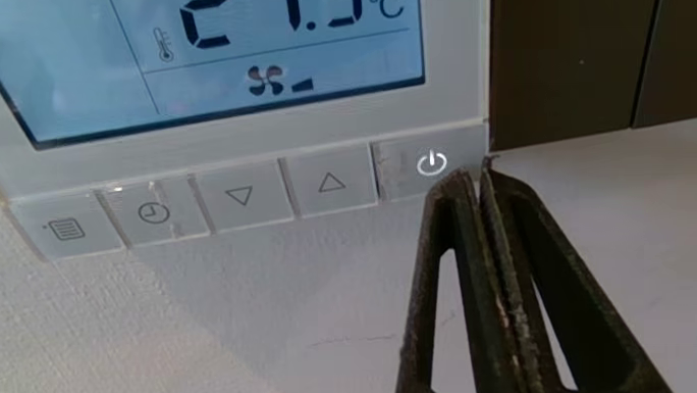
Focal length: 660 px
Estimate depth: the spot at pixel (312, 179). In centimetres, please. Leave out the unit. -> 12.6
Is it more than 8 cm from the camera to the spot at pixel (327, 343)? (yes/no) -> yes
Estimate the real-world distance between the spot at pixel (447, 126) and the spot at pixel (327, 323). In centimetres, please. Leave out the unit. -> 7.7
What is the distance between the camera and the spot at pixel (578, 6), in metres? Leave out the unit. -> 0.110
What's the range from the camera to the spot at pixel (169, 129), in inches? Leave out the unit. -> 4.5
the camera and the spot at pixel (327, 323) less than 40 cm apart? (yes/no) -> yes
